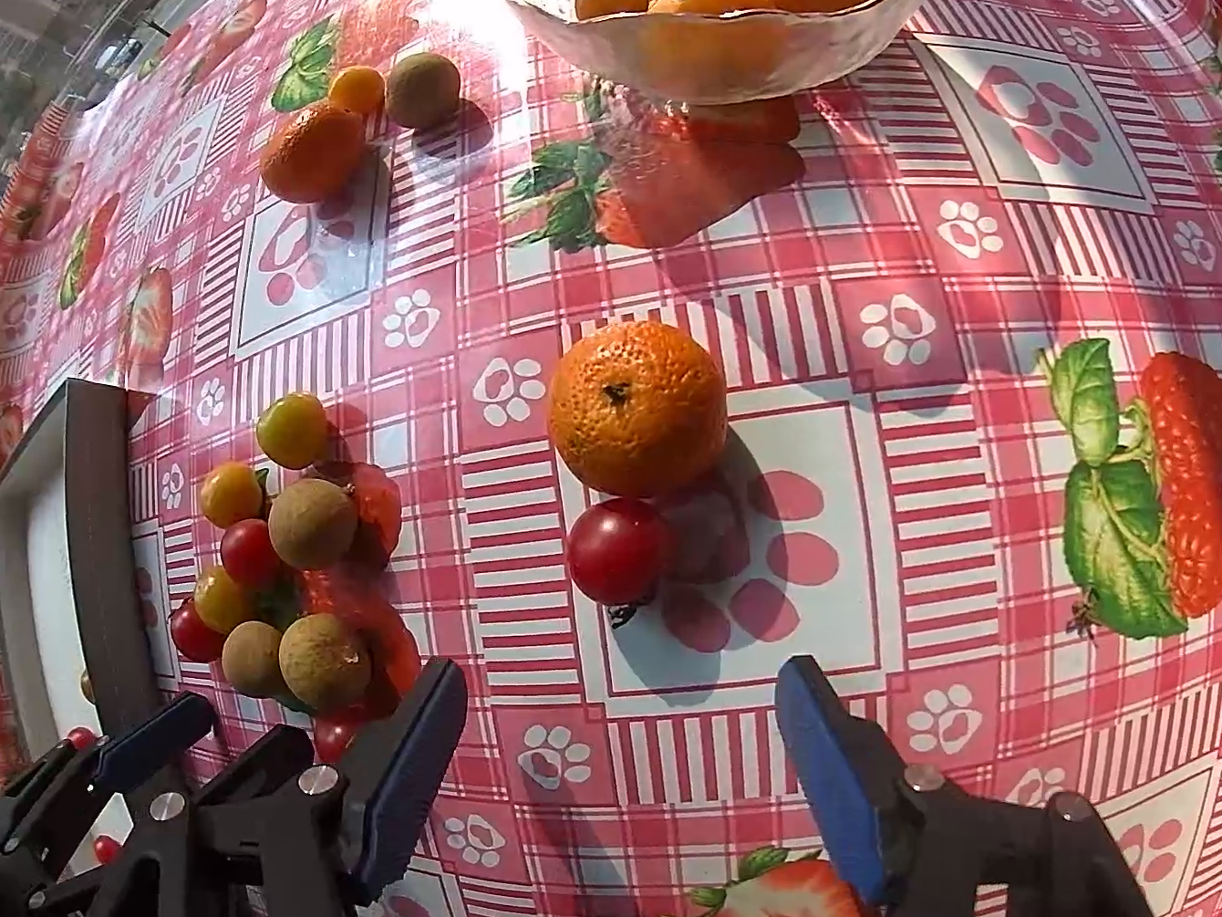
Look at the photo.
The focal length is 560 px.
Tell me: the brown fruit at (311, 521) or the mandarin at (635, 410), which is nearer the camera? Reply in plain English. Of the mandarin at (635, 410) and the brown fruit at (311, 521), the one nearer the lens is the mandarin.
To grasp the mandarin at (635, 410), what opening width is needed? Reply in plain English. A gripper closing on the mandarin at (635, 410) needs an opening of about 3.4 cm.
